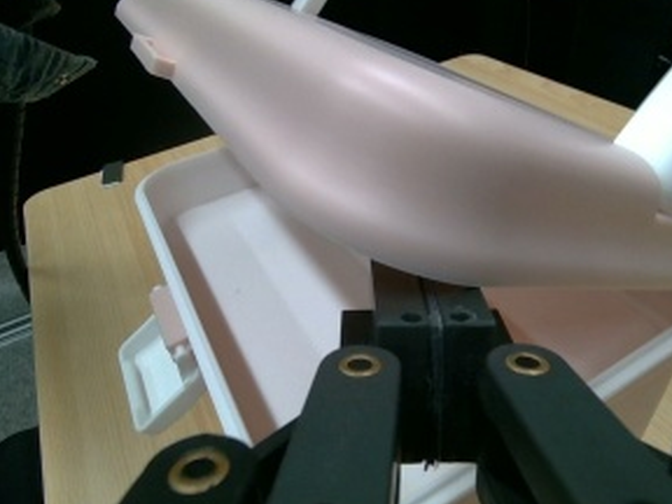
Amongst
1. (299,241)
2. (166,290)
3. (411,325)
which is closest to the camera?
(411,325)

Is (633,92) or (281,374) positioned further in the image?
(633,92)

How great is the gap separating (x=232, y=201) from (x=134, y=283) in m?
0.17

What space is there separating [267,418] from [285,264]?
81 mm

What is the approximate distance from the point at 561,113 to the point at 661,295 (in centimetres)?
43.4

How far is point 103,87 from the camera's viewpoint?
42.18 inches

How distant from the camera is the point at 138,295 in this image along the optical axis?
395 mm

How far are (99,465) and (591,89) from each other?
1738 millimetres

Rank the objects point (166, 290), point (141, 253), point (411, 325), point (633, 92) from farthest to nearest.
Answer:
1. point (633, 92)
2. point (141, 253)
3. point (166, 290)
4. point (411, 325)

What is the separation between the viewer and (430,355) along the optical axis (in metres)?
0.08

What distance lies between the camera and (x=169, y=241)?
25.4 centimetres

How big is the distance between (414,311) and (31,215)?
53.3 centimetres

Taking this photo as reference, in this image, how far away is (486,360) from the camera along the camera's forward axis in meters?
0.07

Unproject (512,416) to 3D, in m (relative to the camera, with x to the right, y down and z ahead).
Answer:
(0.022, 0.020, 0.061)

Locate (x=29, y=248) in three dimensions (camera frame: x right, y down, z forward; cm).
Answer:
(-27.0, -0.3, 46.7)

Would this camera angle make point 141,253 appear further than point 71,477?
Yes

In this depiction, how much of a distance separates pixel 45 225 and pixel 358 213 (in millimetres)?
500

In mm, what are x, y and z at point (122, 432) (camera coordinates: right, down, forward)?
(-122, 104, 301)

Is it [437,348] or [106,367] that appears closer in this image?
[437,348]

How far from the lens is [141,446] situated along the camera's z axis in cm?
29.2

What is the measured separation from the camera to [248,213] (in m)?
0.27

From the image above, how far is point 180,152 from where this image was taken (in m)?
0.58

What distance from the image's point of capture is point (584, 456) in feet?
0.17
